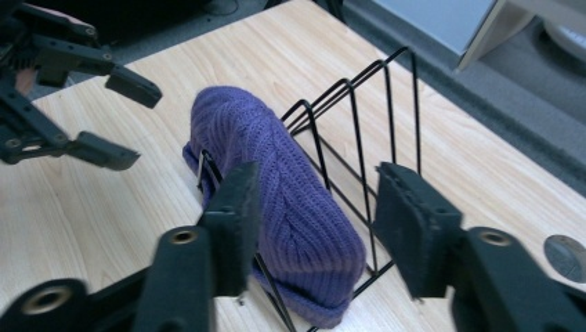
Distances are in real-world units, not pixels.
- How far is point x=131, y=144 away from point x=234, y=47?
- 218 mm.
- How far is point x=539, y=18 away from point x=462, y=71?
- 651 mm.
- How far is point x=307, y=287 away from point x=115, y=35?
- 1579 mm.
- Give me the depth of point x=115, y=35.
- 1371 mm.
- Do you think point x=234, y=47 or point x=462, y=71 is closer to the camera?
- Point x=234, y=47.
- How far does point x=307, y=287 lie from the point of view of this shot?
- 217 mm.
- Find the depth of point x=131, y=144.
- 368 mm.
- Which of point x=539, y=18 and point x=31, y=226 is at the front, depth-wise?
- Point x=31, y=226.
